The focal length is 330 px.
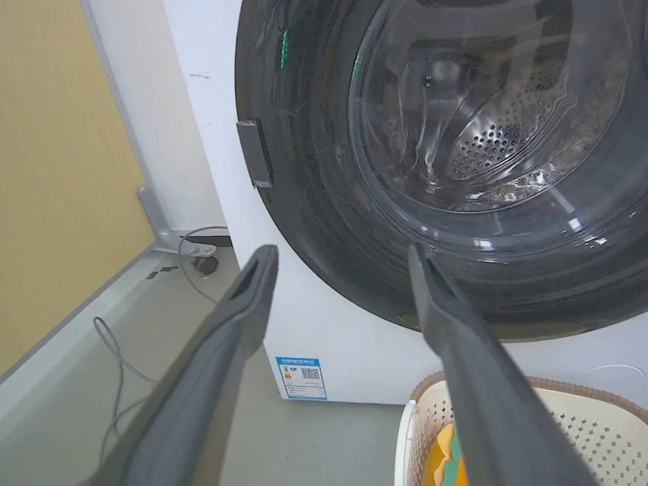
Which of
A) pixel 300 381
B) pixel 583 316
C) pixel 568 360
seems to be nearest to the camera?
pixel 583 316

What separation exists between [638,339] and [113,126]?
45.32 inches

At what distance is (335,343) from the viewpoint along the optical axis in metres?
0.477

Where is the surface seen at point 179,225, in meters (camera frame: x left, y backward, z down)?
(0.459, -1.093, -0.055)

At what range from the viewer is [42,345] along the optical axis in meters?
0.742

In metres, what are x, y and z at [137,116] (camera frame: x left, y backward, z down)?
(0.502, -0.912, -0.342)

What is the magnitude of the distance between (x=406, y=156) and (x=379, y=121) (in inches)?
2.04

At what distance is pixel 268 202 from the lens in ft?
1.093

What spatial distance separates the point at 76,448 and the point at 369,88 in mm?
756

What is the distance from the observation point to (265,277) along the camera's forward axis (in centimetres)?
9.4

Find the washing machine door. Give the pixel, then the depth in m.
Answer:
(313, 169), 0.324 m

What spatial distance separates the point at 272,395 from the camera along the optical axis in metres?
0.630

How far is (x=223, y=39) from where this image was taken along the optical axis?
0.942ft

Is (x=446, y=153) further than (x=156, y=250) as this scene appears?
No

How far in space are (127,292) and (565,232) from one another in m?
1.047

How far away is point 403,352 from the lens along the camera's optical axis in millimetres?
465

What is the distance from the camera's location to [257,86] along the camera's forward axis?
10.94 inches

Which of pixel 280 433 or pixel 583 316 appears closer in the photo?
pixel 583 316
